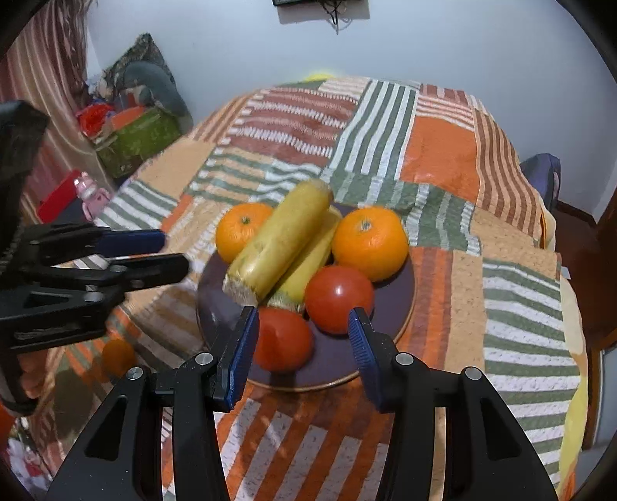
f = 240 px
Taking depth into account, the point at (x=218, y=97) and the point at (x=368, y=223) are 1.410 metres apart.
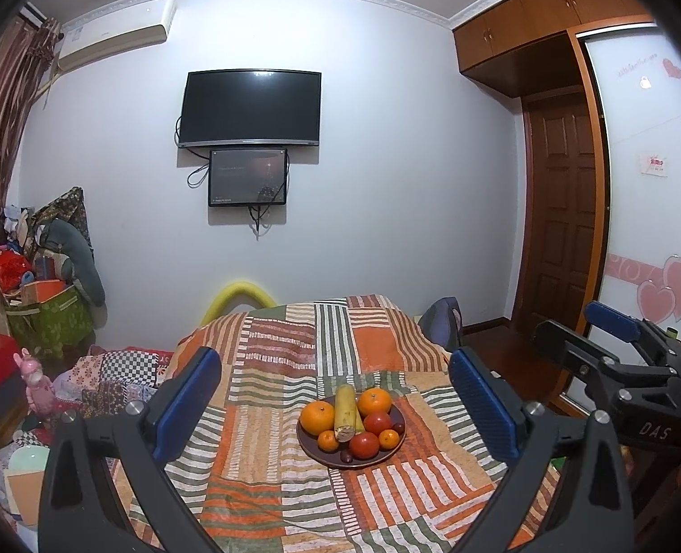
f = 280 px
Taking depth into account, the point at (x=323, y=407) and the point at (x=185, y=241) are 1.209 metres apart.
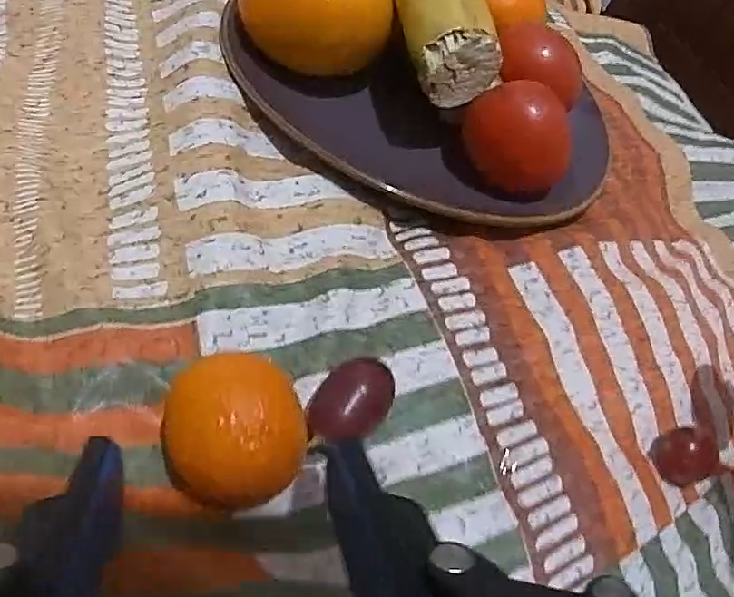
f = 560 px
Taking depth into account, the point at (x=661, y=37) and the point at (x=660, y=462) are 2.156 metres apart.
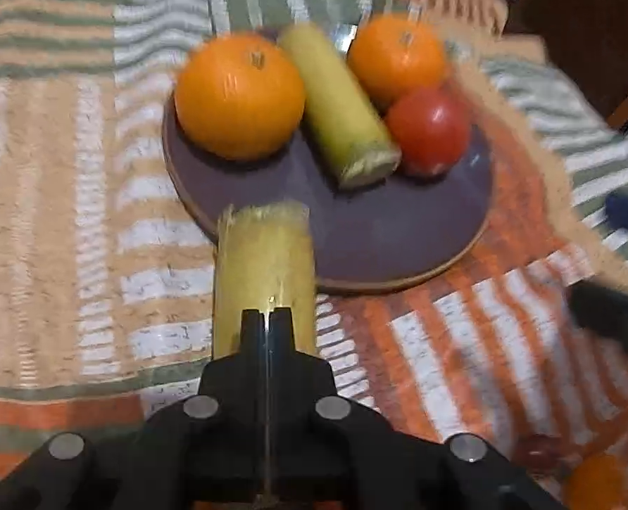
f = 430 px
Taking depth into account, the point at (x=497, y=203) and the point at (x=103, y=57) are 0.268 metres apart.
